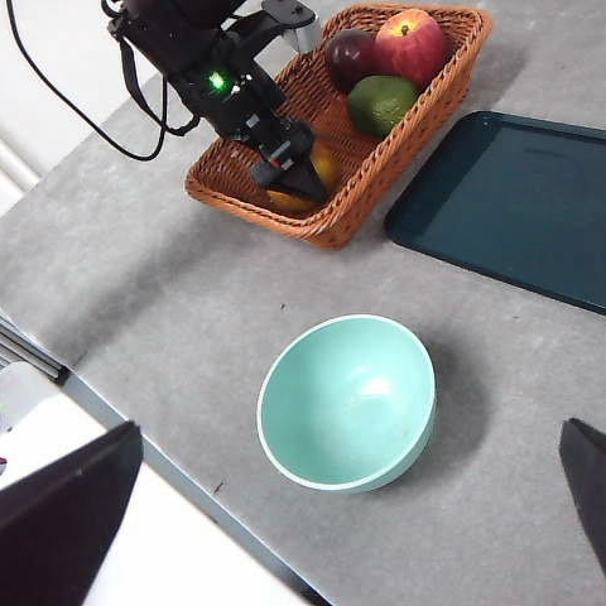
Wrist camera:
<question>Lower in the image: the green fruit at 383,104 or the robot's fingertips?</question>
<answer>The robot's fingertips</answer>
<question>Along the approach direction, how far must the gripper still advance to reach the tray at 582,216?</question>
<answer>Approx. 32.9 centimetres</answer>
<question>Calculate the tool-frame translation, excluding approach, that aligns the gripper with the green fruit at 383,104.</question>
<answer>Right by 2.9 centimetres and up by 5.2 centimetres</answer>
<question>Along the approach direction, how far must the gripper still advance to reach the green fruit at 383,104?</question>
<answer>Approx. 44.5 centimetres</answer>
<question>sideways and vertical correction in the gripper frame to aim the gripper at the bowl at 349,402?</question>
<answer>Left by 0.2 centimetres and down by 14.8 centimetres</answer>
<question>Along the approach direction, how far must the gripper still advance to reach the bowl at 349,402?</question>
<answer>Approx. 25.8 centimetres</answer>
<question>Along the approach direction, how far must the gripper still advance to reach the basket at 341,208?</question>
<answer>Approx. 34.5 centimetres</answer>
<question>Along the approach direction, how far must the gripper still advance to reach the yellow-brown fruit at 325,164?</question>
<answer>Approx. 41.6 centimetres</answer>
